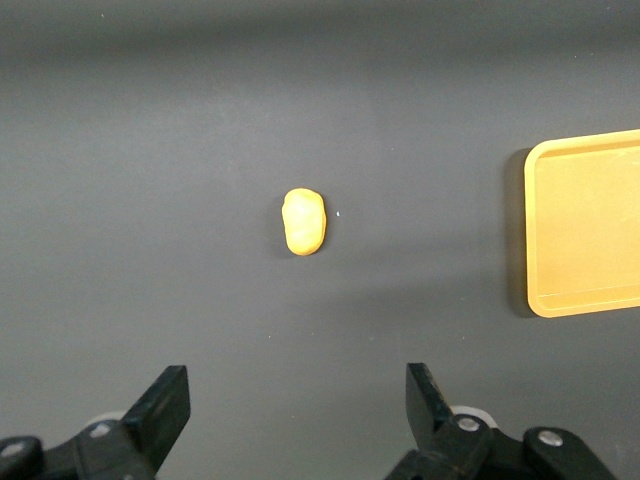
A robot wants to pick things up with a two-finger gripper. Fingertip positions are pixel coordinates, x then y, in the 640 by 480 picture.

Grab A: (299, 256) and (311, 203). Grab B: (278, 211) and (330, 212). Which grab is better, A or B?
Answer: B

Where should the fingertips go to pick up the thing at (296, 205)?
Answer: [[277, 221], [331, 220]]

